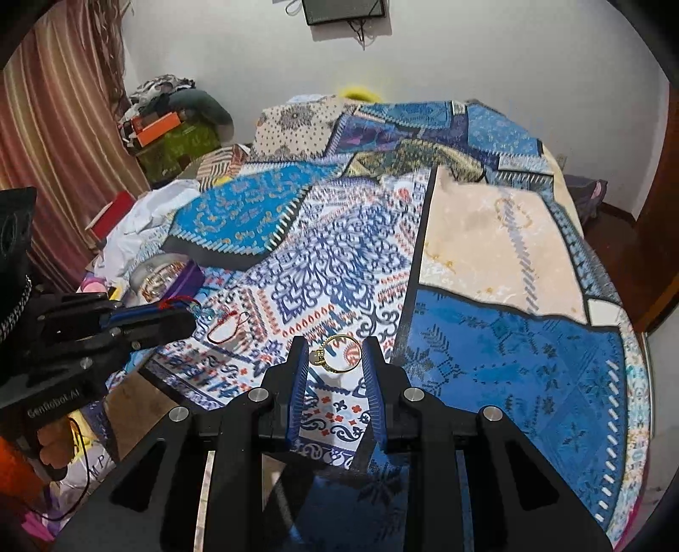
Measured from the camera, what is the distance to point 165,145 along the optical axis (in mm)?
1200

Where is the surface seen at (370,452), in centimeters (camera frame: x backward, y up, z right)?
(-10.0, -7.8, 1.8)

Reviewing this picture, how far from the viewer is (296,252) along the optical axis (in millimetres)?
212

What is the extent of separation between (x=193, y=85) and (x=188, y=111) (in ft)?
0.927

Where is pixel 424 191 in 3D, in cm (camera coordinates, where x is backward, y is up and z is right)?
(-25.0, 9.3, 9.7)

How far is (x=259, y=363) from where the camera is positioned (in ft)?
0.522

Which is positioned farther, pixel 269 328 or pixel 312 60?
pixel 312 60

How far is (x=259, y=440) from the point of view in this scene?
0.212 ft

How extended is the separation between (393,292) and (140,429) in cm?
20.4

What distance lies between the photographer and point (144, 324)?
11.3 cm

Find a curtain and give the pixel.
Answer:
(51, 149)

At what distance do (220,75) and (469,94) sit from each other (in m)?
1.513

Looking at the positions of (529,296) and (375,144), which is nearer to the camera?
(529,296)

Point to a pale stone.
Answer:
(315,356)

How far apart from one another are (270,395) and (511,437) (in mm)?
75

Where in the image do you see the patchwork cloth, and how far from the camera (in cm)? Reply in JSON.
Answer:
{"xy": [487, 340], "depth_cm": 14.5}

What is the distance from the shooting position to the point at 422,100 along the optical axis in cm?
110.2

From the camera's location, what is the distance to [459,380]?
0.129 metres

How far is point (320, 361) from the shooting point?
15.5 cm

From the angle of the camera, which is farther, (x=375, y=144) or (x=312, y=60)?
(x=312, y=60)
